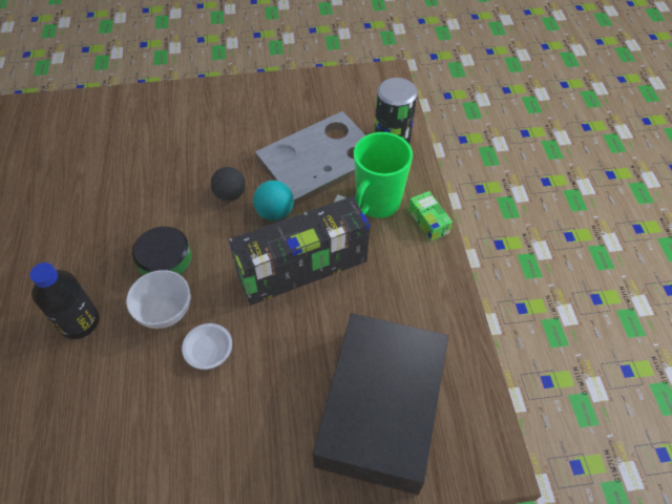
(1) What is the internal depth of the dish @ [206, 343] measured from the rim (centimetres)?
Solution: 1.1
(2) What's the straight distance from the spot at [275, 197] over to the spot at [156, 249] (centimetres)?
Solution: 19.6
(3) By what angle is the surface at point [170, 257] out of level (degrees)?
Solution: 1
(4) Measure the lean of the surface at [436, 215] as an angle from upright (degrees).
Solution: 90
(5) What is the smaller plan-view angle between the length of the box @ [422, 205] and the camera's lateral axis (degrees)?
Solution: 63
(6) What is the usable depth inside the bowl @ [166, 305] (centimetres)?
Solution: 4.0
